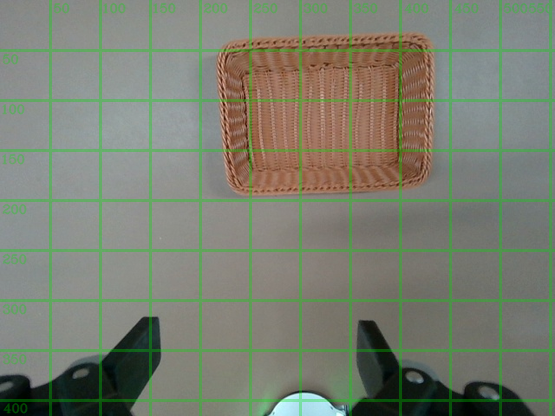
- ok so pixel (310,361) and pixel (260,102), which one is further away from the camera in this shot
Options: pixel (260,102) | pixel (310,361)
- pixel (310,361)
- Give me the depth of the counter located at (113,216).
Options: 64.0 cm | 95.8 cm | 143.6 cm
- 64.0 cm
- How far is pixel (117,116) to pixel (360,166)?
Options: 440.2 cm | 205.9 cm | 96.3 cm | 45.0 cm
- 45.0 cm
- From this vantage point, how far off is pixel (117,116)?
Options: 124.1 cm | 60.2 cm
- 60.2 cm
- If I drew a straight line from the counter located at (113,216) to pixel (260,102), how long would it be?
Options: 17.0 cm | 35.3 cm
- 35.3 cm
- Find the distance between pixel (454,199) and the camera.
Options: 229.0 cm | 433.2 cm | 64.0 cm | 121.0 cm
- 64.0 cm
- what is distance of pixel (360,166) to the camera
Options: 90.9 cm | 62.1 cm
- 62.1 cm
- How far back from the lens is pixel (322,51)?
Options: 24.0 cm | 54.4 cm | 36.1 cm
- 54.4 cm
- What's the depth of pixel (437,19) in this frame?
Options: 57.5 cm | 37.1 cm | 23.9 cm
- 57.5 cm
